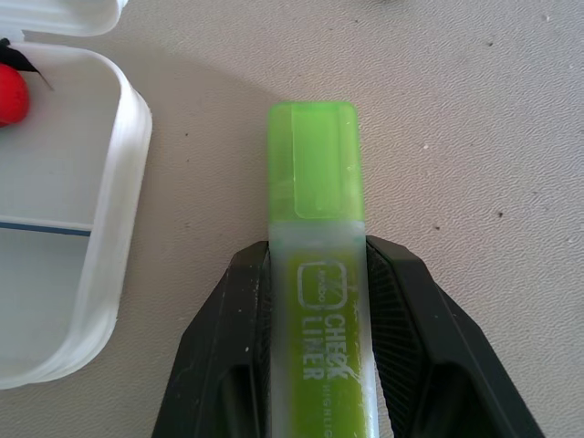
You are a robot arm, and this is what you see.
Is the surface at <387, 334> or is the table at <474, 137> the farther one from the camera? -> the table at <474, 137>
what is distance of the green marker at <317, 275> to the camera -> 0.084m
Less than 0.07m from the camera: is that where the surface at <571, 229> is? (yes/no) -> no
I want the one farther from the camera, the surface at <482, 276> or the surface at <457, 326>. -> the surface at <482, 276>
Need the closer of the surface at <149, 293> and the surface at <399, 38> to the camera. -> the surface at <149, 293>
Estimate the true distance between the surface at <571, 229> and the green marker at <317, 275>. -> 0.081m
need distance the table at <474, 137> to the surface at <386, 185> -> 0.034m
